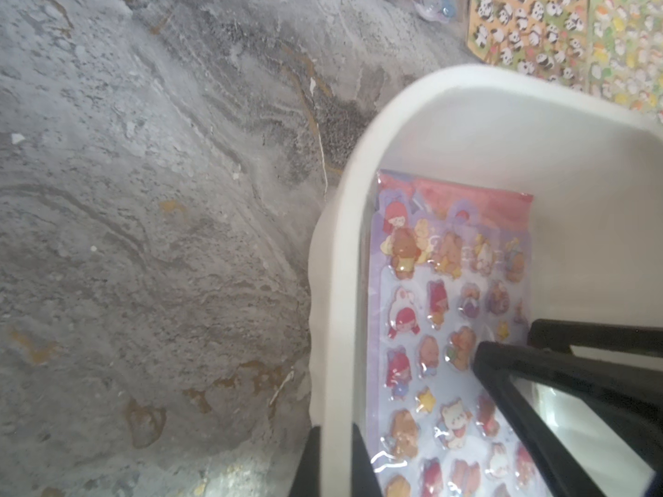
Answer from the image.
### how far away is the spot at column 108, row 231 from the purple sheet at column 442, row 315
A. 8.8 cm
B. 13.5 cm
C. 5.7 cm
B. 13.5 cm

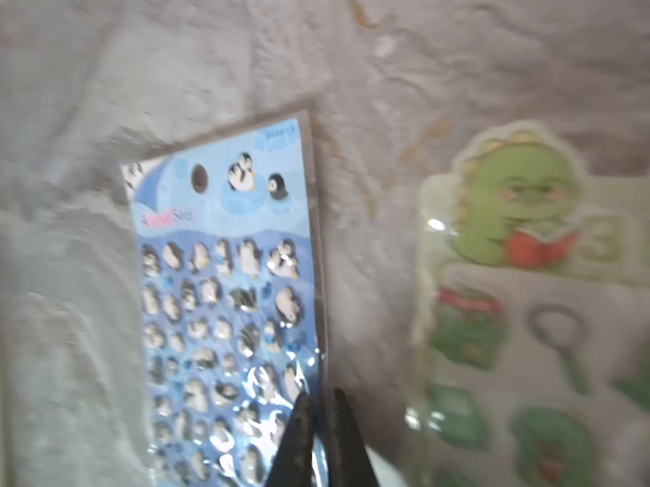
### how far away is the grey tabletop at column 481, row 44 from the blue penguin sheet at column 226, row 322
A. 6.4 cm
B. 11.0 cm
B. 11.0 cm

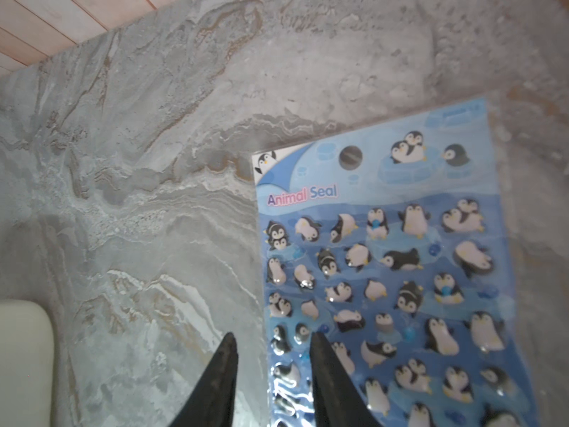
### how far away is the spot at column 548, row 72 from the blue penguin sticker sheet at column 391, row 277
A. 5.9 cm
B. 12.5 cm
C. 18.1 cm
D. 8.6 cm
D. 8.6 cm

